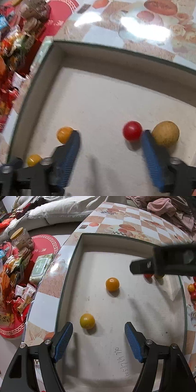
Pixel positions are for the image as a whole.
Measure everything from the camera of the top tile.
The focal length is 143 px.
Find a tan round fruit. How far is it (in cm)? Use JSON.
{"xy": [165, 133], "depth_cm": 11.4}
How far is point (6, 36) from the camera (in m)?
0.513
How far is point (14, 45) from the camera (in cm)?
44.4
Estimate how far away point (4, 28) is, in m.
0.503
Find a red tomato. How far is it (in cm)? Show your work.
Location: (131, 129)
Opposite edges: (128, 141), (136, 121)
Size in pixels = sqrt((136 - 128)**2 + (141 - 121)**2) = 22 px
Actual size ~ 2.0 cm
Distance from the camera = focal length * actual size / size in pixels = 143 * 2.0 / 22 = 13.0 cm
